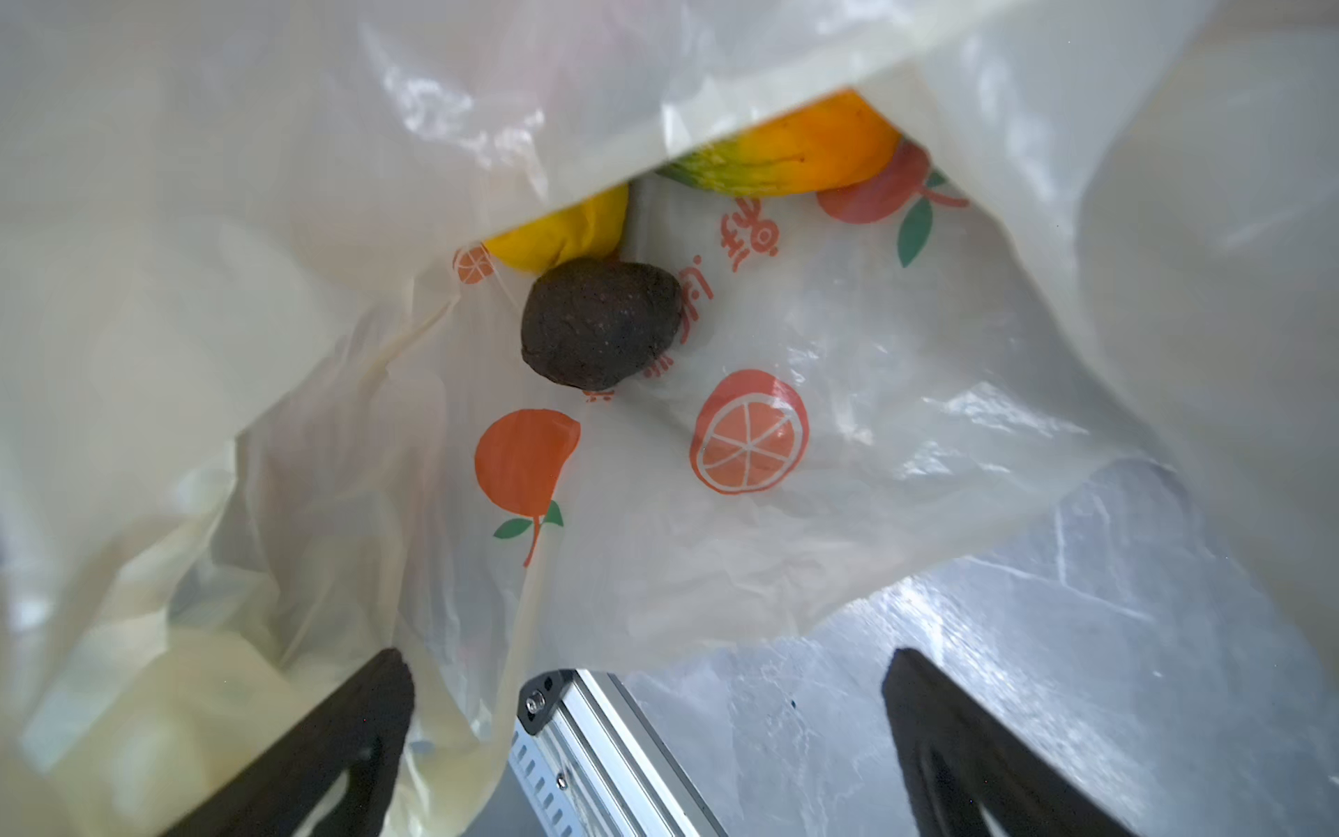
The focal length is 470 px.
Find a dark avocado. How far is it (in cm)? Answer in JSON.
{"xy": [602, 323], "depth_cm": 20.1}
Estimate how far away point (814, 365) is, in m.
0.19
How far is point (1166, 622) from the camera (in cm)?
13.6
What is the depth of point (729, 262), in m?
0.21
